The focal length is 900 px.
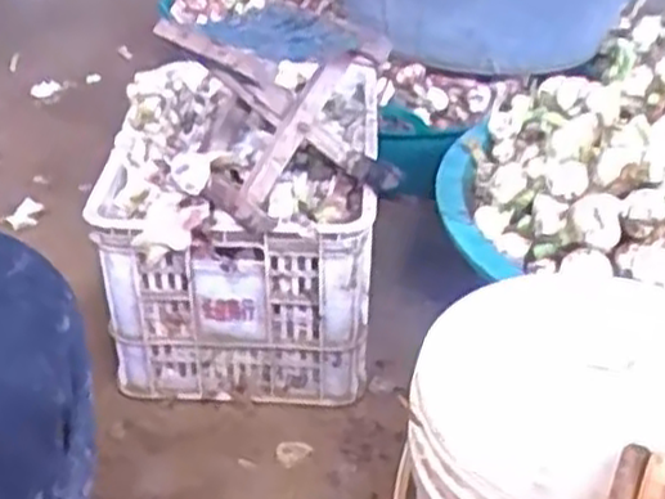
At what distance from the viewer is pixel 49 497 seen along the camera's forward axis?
1.221 feet

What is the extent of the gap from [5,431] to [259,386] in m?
0.93

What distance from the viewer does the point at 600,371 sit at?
915mm

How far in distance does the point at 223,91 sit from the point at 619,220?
600 mm

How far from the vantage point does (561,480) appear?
96.4 cm

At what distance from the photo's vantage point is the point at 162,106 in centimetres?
148.5

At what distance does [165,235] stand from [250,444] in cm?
31.3

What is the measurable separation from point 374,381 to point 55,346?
966 mm

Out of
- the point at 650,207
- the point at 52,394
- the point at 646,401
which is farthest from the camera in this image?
the point at 650,207

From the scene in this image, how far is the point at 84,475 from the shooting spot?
40.0 cm

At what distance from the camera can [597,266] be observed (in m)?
1.12

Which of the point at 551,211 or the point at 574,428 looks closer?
the point at 574,428

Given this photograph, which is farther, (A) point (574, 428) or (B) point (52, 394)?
(A) point (574, 428)

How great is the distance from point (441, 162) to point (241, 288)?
523 mm

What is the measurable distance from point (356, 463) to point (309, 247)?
28.5 cm

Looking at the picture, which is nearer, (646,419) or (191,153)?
(646,419)

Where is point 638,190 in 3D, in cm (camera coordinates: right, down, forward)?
(37.8, -7.2, 113.6)

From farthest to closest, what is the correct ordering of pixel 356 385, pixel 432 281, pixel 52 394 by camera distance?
pixel 432 281, pixel 356 385, pixel 52 394

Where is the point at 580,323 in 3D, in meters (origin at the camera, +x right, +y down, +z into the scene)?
(0.245, 0.073, 0.905)

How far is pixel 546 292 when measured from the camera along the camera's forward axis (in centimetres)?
89.4

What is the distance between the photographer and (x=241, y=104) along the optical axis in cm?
128.8

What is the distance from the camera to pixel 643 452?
0.91m

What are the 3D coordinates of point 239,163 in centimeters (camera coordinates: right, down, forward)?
(-13.3, -12.3, 129.4)
